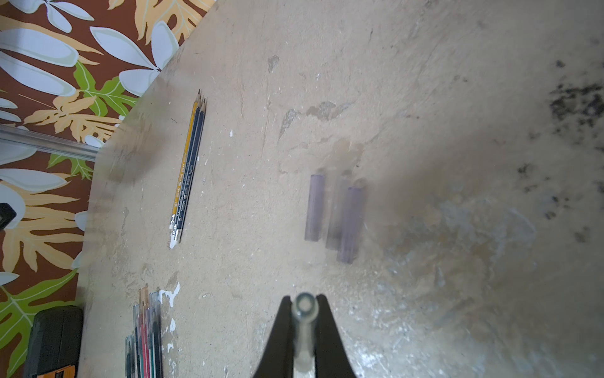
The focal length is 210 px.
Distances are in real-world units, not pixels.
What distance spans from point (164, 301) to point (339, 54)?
1.128 ft

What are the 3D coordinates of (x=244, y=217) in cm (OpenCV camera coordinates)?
(-5.6, 2.7, 21.2)

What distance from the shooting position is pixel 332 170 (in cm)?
16.3

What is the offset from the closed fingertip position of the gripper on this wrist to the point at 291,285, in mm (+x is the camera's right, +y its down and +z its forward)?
(-8, 22, 73)

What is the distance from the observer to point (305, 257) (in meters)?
0.164

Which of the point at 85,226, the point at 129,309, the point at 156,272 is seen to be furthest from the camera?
the point at 85,226

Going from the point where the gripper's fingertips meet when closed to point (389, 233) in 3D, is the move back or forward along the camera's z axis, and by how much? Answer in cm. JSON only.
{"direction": "forward", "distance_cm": 3.6}

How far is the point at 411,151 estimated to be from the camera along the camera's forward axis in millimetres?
131

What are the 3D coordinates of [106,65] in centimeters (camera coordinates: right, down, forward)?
(-41.3, -24.3, 44.9)

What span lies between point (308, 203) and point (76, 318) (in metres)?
0.677

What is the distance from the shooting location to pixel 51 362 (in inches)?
17.49

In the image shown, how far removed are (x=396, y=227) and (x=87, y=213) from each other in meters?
0.931

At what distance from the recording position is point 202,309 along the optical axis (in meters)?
0.233

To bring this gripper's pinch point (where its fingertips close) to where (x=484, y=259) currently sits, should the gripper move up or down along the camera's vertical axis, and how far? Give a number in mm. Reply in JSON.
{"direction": "up", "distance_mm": 18}

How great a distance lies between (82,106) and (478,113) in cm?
80.6

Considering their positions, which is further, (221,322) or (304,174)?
(221,322)

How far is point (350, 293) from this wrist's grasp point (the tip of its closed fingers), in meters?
0.057

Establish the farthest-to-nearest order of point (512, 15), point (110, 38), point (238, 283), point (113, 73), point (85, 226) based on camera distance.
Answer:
point (85, 226) → point (113, 73) → point (110, 38) → point (238, 283) → point (512, 15)

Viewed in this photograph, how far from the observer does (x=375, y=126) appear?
0.482 feet

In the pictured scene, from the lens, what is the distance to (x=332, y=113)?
0.554ft

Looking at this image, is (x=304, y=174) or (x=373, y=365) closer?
(x=373, y=365)

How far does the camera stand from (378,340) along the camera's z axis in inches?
4.98

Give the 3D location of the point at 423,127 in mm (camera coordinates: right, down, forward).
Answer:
(75, -35, 129)

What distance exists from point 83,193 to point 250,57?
0.797 m

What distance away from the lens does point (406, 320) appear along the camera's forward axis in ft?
0.393

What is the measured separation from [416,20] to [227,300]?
26.5 cm

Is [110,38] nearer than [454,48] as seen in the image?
No
